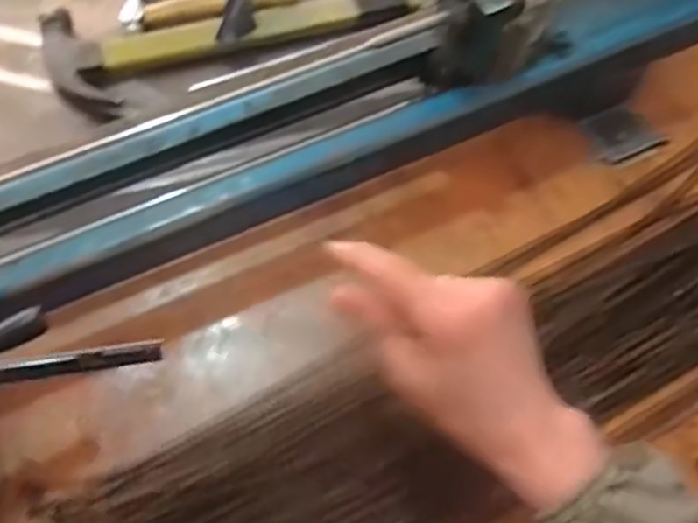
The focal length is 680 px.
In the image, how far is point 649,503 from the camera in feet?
1.007

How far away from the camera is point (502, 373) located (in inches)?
12.60

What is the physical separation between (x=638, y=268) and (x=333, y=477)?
0.271m

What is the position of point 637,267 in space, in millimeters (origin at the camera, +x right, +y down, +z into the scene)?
(209, 5, 512)

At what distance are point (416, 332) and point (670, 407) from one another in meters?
0.236

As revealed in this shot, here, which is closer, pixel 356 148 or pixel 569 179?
pixel 356 148

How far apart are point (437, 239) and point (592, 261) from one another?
11.4 cm

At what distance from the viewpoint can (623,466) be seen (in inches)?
12.77

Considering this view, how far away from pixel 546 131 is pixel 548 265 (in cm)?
11.4

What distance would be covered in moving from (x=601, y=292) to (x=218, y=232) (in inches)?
10.90

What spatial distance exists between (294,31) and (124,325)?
28.8cm

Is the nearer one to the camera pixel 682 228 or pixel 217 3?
pixel 682 228

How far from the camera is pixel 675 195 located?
0.547m

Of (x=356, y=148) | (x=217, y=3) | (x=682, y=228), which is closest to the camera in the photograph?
(x=356, y=148)

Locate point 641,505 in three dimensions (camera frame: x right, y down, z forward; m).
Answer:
(0.127, 0.108, 0.306)

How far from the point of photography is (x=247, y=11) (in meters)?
0.578

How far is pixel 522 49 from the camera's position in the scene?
482 millimetres

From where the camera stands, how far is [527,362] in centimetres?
33.2

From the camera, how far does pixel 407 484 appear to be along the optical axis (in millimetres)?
428

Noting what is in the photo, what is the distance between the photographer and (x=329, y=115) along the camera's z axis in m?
0.502

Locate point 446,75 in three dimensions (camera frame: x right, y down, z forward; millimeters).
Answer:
(68, -133, 492)

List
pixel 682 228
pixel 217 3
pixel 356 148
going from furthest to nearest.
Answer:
pixel 217 3 > pixel 682 228 > pixel 356 148
